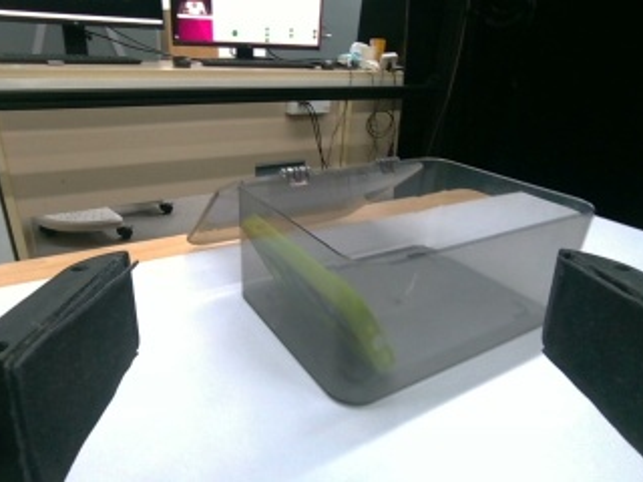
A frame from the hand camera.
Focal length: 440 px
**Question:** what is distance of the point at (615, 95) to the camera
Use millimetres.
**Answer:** approx. 1264 mm

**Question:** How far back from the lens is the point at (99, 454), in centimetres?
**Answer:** approx. 21.6 cm

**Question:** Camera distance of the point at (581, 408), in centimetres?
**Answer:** approx. 27.9 cm

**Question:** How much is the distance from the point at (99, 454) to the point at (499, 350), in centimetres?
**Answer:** approx. 27.1 cm

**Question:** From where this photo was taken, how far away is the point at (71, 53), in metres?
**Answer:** approx. 1.529 m

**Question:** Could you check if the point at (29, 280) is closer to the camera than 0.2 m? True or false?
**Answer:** false

